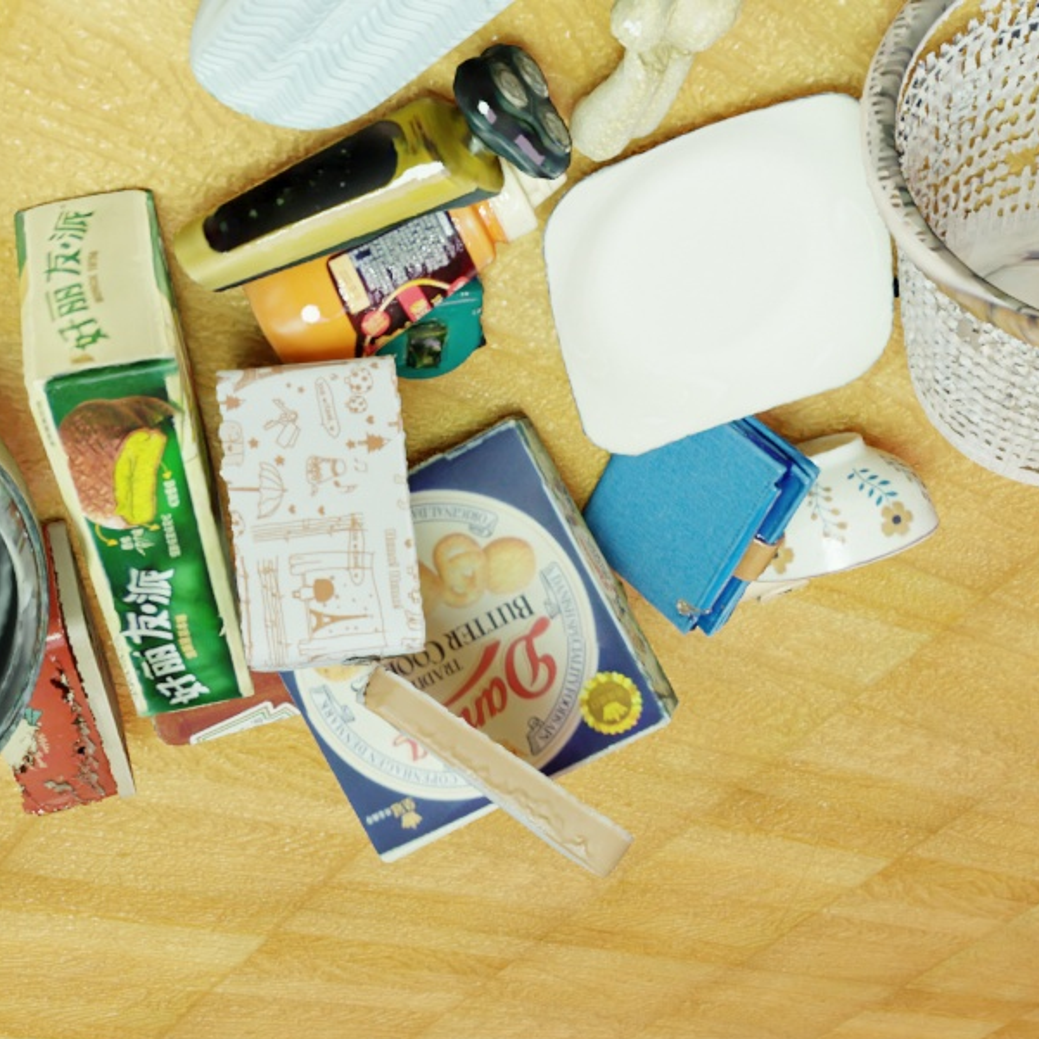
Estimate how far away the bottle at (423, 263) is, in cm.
70.2
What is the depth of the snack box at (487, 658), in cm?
85.3
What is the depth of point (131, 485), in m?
0.707
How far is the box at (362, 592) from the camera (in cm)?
73.1
